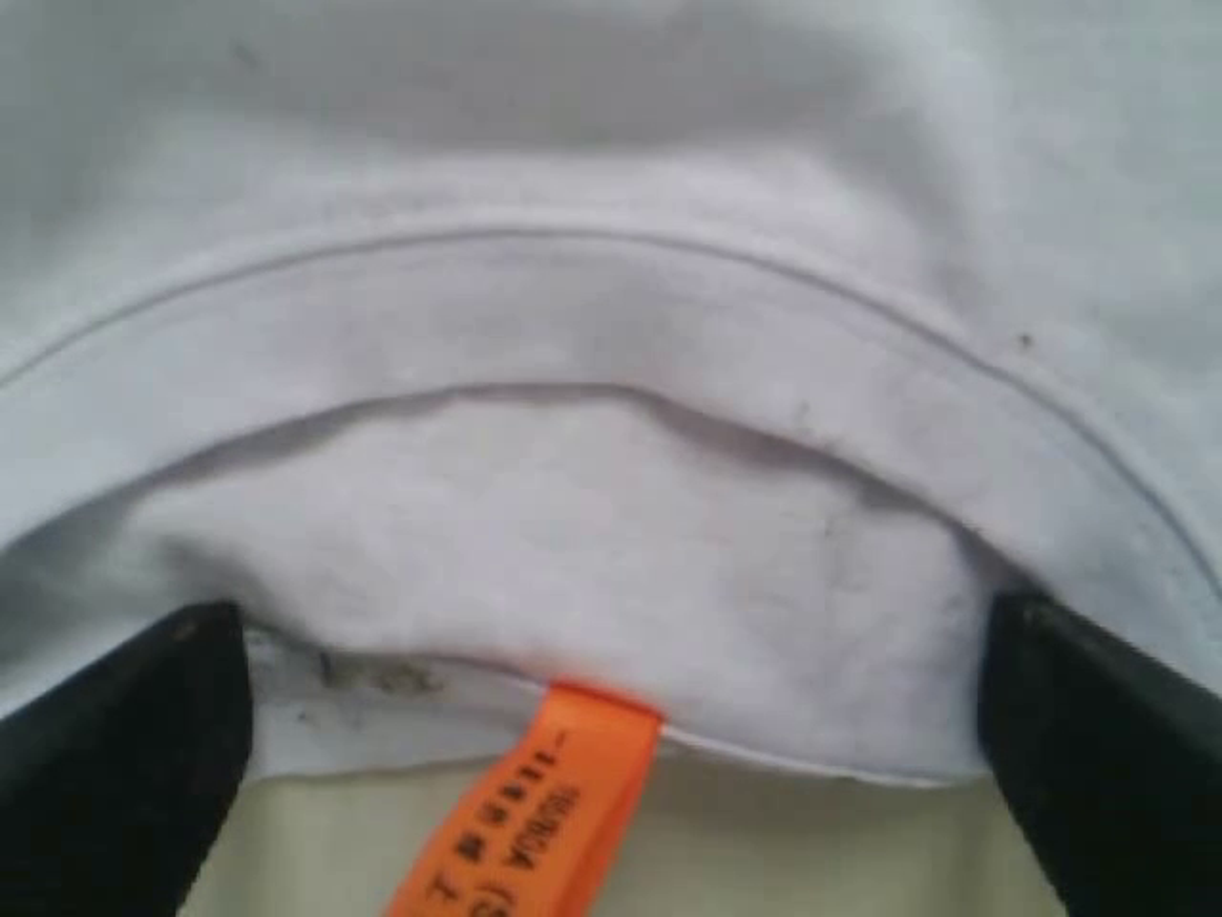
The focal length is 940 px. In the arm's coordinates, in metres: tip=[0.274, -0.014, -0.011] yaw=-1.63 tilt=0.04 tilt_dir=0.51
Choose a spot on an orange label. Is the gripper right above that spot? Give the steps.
Orange label: at (545, 812)
Where the gripper would land: (620, 666)
Error right in the picture ≈ -0.008 m
Error up in the picture ≈ 0.002 m
Picture right, in the arm's axes = (cos(yaw), sin(yaw)) = (cos(-1.63), sin(-1.63)) = (-0.059, -0.998)
Picture up, in the arm's axes = (-sin(yaw), cos(yaw)) = (0.998, -0.059)
Move = error right · picture right + error up · picture up = -0.008 · (-0.059, -0.998) + 0.002 · (0.998, -0.059) = (0.002, 0.008) m
New position = tip + move = (0.274, -0.014) + (0.002, 0.008) = (0.276, -0.006) m
Distance to move = √(0.002² + 0.008²) = 0.008 m
Lined up (within 0.02 m)? 0.008 < 0.02, so yes
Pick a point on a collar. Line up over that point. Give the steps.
Collar: at (575, 316)
Where the gripper would land: (620, 666)
Error right in the picture ≈ -0.006 m
Error up in the picture ≈ 0.045 m
Picture right, in the arm's axes = (cos(yaw), sin(yaw)) = (cos(-1.63), sin(-1.63)) = (-0.059, -0.998)
Picture up, in the arm's axes = (-sin(yaw), cos(yaw)) = (0.998, -0.059)
Move = error right · picture right + error up · picture up = -0.006 · (-0.059, -0.998) + 0.045 · (0.998, -0.059) = (0.045, 0.003) m
New position = tip + move = (0.274, -0.014) + (0.045, 0.003) = (0.319, -0.011) m
Distance to move = √(0.045² + 0.003²) = 0.045 m
Lined up already (within 0.02 m)? 0.045 ≥ 0.02, so no
